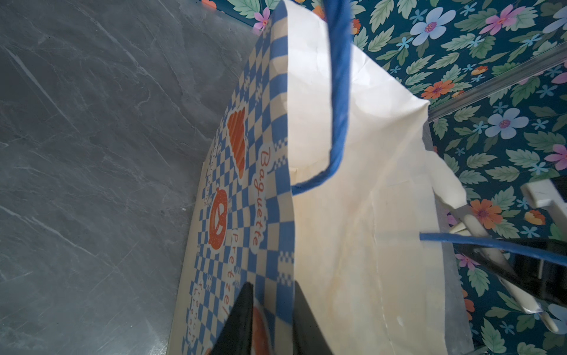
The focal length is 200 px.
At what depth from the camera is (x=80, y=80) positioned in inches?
11.70

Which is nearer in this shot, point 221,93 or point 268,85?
point 268,85

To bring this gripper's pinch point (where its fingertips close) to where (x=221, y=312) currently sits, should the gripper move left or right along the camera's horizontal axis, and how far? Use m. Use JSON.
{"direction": "left", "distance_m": 0.033}

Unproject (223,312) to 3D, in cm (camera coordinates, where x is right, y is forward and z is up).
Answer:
(-3.2, 12.8, -8.1)

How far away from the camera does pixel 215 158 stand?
0.723 feet

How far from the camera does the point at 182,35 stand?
38.8cm

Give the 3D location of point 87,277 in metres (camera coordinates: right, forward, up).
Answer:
(-0.237, 0.253, -0.117)

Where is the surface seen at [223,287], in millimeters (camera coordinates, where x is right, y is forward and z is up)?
(-33, 133, -68)

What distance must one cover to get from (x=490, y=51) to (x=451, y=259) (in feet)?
1.866

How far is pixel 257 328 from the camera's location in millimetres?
67

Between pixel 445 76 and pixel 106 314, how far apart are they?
97.2cm

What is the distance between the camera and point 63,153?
27.0cm

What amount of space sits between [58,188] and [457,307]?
951mm

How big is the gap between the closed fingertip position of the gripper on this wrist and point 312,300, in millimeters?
180

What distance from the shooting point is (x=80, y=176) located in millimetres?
272

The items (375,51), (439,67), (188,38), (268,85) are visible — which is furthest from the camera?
(439,67)

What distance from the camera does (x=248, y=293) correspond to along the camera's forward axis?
8.2 centimetres

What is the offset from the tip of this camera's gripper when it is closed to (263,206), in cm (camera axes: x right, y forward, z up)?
(-0.4, 0.2, 3.8)

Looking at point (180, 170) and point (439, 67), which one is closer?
point (180, 170)

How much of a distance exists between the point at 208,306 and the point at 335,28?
0.182 metres

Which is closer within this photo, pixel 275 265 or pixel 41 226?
pixel 275 265

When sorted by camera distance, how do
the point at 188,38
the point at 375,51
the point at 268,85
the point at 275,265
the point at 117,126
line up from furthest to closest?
the point at 375,51, the point at 188,38, the point at 117,126, the point at 268,85, the point at 275,265

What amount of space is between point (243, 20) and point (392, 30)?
1.239 feet

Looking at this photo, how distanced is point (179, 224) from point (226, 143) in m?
0.188

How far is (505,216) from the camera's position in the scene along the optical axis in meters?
0.589

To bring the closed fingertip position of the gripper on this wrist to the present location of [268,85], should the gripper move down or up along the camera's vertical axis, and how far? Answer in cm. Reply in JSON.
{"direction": "up", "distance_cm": 9.9}

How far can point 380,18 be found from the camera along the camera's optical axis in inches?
18.69
